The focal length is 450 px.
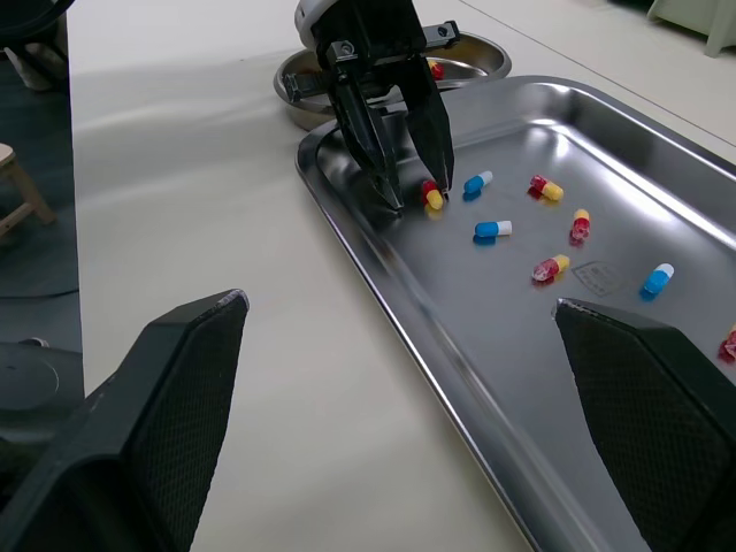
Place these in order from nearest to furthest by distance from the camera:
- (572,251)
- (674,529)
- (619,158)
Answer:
(674,529) → (572,251) → (619,158)

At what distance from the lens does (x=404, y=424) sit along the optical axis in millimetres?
163

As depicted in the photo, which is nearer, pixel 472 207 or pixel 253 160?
pixel 472 207

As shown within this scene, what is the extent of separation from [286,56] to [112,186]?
0.201 m

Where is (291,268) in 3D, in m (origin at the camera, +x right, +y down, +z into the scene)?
(-0.037, -0.006, 0.219)

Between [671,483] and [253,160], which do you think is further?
[253,160]

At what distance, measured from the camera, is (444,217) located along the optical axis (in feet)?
0.797

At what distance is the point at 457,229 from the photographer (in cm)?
23.7

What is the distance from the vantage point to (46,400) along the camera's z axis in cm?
33.0

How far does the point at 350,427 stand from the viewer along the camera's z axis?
163mm

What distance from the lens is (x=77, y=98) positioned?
35.6cm

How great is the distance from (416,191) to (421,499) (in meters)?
0.168

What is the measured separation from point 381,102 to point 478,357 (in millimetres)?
178

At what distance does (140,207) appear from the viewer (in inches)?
10.09

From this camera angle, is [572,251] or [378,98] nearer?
[572,251]

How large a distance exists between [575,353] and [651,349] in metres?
0.025

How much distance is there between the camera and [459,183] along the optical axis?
264mm

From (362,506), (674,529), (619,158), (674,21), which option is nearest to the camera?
(674,529)

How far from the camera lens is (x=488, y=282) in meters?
0.212

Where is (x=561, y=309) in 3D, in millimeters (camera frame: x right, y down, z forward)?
(44, 7, 99)

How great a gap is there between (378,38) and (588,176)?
15.0cm

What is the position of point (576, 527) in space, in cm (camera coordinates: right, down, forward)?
(6.5, 7.6, 13.5)

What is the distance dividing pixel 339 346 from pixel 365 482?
0.184 feet
